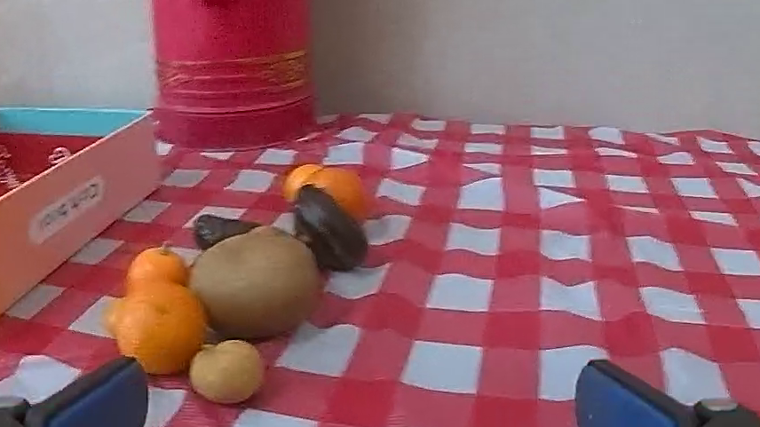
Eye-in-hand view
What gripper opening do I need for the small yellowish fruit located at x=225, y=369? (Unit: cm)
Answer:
3.0cm
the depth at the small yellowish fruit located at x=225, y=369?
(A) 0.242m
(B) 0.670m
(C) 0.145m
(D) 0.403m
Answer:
(A) 0.242m
